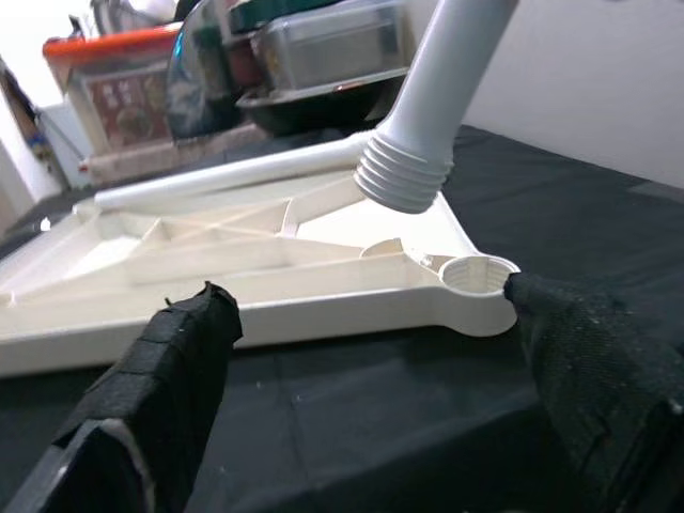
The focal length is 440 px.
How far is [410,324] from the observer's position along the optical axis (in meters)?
0.29

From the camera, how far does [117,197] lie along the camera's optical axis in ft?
1.79

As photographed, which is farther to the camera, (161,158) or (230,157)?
(161,158)

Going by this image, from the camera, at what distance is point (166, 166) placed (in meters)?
1.12

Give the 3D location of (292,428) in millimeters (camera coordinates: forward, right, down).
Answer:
(238, -29, 94)

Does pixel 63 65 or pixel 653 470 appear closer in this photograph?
pixel 653 470

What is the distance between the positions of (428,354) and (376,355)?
32 mm

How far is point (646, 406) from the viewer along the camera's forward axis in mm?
60

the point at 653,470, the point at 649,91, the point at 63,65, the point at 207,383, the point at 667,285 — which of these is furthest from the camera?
the point at 63,65

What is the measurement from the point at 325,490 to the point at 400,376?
3.05 inches

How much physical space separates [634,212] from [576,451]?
1.285ft

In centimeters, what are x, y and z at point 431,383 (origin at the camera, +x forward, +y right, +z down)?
(25.0, 4.9, 7.3)

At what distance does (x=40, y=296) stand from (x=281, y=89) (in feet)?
2.16

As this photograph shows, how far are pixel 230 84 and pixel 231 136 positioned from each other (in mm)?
146

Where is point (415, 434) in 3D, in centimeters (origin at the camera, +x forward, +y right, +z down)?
(22.2, 3.5, 9.1)

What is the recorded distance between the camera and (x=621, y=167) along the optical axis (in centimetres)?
50.9

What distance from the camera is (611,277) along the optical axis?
0.31 meters

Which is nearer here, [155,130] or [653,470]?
[653,470]

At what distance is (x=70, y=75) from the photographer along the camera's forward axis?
1026 mm

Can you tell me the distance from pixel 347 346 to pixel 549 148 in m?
0.47

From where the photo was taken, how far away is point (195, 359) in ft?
0.26

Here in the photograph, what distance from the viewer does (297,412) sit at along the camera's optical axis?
9.72 inches

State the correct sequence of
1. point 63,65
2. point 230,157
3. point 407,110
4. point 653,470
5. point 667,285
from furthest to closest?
point 63,65 > point 230,157 > point 667,285 > point 407,110 > point 653,470
